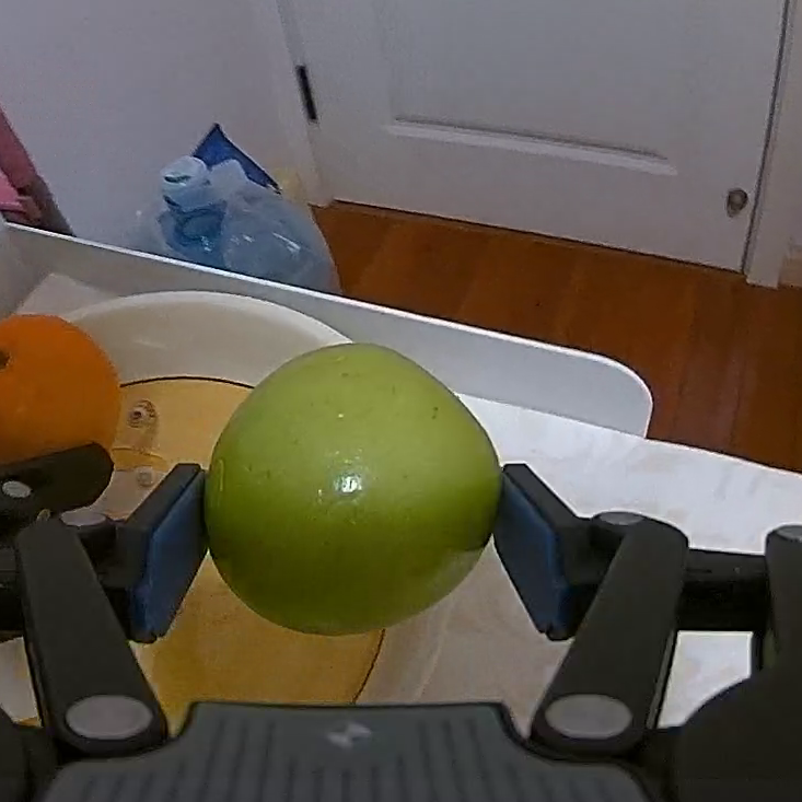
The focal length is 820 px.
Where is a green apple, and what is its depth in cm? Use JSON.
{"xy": [349, 476], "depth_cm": 11.8}
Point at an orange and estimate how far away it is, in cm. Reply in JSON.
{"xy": [27, 387], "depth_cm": 21.9}
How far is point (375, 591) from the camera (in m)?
0.118
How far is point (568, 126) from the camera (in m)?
1.207
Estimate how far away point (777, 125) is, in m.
1.029
